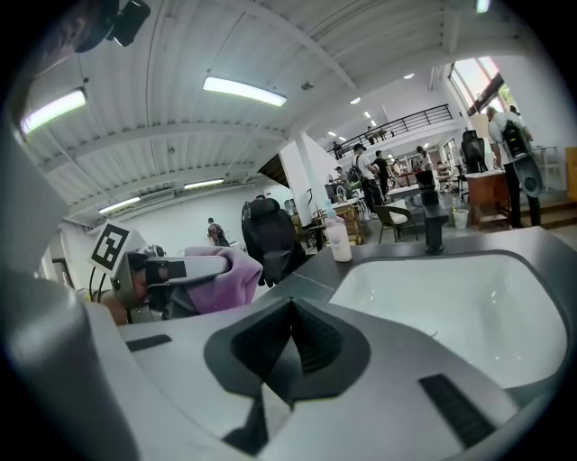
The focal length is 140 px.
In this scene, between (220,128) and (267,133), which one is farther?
(267,133)

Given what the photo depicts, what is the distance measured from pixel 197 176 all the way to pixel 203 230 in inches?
69.35

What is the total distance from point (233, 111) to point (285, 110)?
104.5cm

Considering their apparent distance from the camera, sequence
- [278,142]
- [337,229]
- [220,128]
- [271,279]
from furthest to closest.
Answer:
[278,142] > [220,128] > [271,279] > [337,229]

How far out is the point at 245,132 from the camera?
2322 millimetres

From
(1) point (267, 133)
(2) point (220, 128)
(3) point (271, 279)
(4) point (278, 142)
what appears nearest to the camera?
(3) point (271, 279)

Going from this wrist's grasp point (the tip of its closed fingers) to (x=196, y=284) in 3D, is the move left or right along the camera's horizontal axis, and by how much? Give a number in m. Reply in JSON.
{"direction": "left", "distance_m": 0.117}

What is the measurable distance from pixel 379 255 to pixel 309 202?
354.8 centimetres

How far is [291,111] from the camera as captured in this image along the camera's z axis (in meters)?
2.29

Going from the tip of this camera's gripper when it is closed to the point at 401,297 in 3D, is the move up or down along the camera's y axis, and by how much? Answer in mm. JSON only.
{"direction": "down", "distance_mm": 73}

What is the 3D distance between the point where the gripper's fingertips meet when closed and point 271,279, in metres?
1.13

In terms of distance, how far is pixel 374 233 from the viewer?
2.46 metres

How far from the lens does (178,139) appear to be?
1.81 m

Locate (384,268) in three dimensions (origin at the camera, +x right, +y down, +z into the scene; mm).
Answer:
(242, 97, 308)

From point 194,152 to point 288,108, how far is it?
88.65 inches

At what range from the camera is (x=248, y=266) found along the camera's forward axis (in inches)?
7.16

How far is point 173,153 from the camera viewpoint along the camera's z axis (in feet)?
6.88

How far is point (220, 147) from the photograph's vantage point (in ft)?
8.94

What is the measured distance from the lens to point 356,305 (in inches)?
9.16

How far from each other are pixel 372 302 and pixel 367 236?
2.62 m

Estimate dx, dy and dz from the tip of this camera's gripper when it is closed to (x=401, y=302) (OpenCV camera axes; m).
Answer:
(0.207, 0.077, 0.085)

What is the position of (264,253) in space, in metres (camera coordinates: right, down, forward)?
(-0.230, 0.187, 1.142)

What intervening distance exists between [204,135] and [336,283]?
128.08 inches

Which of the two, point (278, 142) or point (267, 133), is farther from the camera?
point (278, 142)

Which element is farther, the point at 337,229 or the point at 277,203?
the point at 277,203

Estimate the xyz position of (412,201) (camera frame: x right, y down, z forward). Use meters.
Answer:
(1.972, -0.497, 1.767)

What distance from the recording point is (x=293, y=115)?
2454 millimetres
